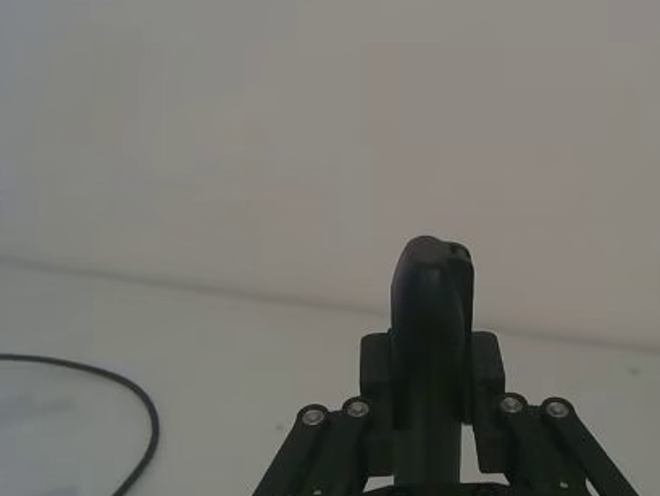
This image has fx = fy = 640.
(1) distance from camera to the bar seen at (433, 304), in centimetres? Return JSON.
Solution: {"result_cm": 15.2}
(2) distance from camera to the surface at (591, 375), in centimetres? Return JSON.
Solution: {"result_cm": 45.8}
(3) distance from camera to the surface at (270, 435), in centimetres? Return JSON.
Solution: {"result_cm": 40.4}
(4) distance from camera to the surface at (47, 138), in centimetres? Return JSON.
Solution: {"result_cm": 59.7}
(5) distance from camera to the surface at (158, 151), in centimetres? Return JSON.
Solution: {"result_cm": 57.7}
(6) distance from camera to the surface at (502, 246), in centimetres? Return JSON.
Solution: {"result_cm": 52.1}
